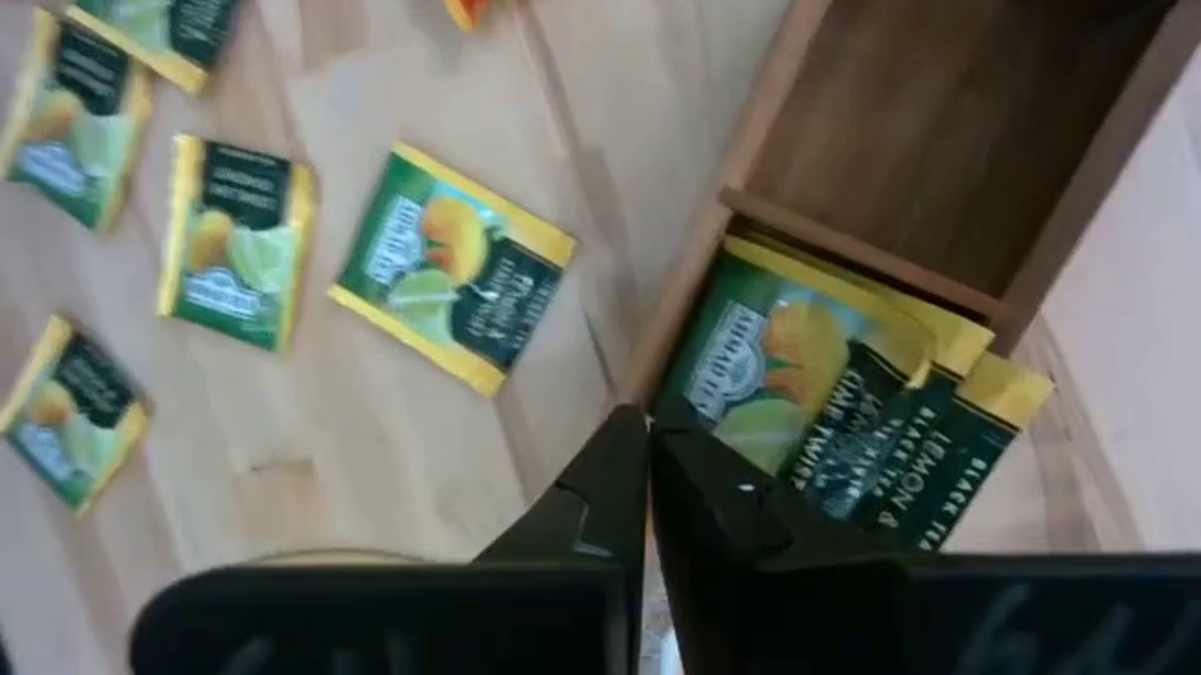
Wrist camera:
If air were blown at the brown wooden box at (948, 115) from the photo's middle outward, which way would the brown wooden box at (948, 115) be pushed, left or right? right
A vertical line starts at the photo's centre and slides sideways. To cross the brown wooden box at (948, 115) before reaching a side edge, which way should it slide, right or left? right
